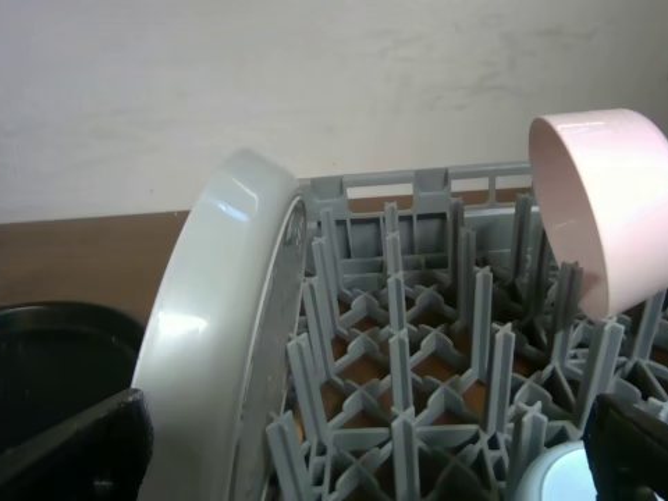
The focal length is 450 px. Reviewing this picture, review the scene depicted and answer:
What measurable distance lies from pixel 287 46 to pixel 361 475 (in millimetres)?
489

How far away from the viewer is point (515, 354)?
329mm

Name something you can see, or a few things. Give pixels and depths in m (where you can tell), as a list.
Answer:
- bowl (617,209): 0.198 m
- cup (554,479): 0.148 m
- dish (220,306)

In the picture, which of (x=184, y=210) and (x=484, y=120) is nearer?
(x=484, y=120)

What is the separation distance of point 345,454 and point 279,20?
0.488m

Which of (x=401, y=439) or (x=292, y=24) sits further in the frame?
(x=292, y=24)

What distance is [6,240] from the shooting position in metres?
0.661

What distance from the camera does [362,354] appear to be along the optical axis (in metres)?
0.346

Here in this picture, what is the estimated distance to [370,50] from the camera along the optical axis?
0.547 m

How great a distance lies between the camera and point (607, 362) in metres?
0.234

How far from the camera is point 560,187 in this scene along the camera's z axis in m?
0.275

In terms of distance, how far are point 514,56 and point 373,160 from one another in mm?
216

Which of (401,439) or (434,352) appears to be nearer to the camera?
(401,439)

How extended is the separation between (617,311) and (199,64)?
0.541m

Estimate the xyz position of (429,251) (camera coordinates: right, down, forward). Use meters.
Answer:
(0.096, 0.001, 0.449)

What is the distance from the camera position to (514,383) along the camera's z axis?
11.46 inches

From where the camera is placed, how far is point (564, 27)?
1.674ft

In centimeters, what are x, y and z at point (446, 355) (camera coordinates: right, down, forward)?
(8.4, 7.8, 33.3)
